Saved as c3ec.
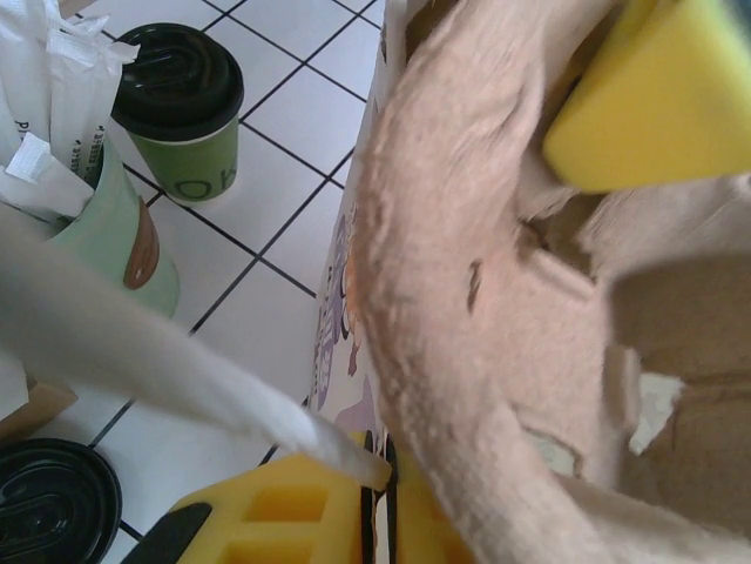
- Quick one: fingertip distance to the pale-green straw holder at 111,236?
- 20.1cm
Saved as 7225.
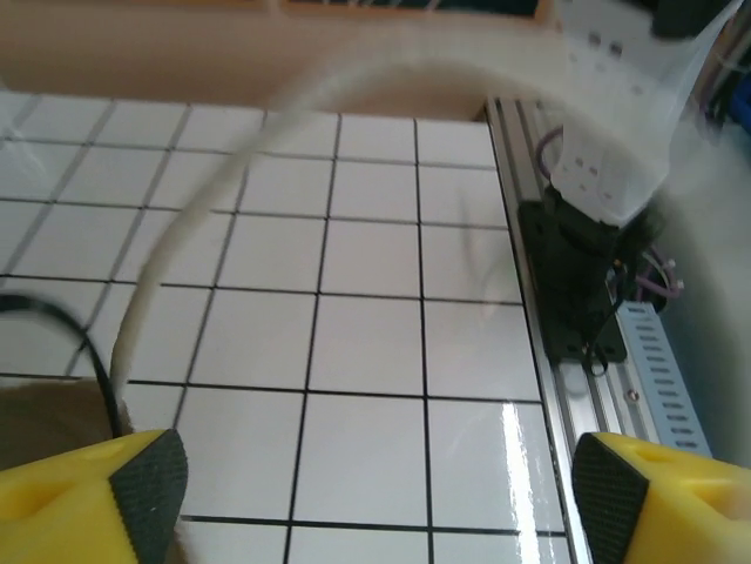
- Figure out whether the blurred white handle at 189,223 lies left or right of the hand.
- Left
